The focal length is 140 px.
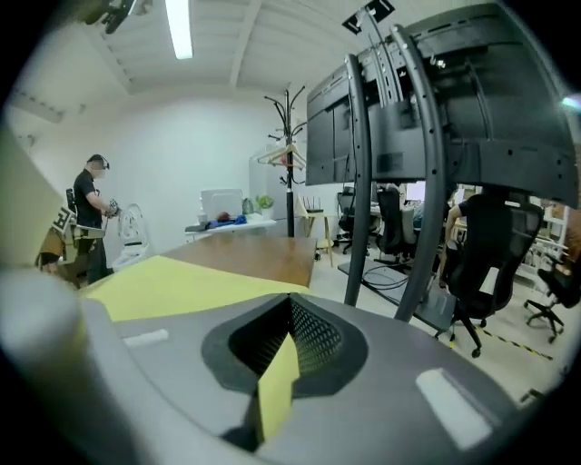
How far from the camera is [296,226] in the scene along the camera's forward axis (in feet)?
6.282

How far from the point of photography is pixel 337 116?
1.831 ft

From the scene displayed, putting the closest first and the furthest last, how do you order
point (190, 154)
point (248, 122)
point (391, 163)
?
point (391, 163), point (190, 154), point (248, 122)

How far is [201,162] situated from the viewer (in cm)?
154.3

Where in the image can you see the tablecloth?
(277, 387)

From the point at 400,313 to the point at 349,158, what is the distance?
0.602 metres

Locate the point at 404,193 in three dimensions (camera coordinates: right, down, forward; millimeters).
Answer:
(1201, -374, 1188)

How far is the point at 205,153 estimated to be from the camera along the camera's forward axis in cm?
153.6

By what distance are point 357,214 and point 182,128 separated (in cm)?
231.1

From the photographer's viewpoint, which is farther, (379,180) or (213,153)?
(213,153)

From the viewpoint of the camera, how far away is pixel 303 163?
98.0 cm

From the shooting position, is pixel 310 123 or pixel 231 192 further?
pixel 231 192

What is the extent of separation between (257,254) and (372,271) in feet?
1.637

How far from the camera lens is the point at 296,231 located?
1932 millimetres

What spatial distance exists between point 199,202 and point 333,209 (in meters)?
2.167

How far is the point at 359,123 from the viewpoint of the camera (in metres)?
0.342

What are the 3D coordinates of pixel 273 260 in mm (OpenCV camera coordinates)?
(-56, 101, 439)

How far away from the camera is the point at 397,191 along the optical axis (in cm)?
115.1
